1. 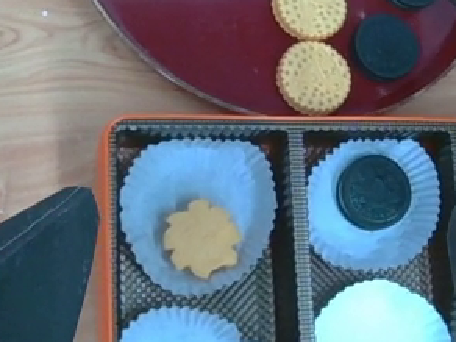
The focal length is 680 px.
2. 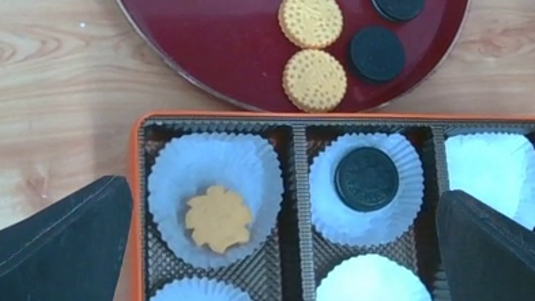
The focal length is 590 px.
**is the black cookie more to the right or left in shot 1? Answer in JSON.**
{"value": "right"}

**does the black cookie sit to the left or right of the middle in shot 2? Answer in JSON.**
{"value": "right"}

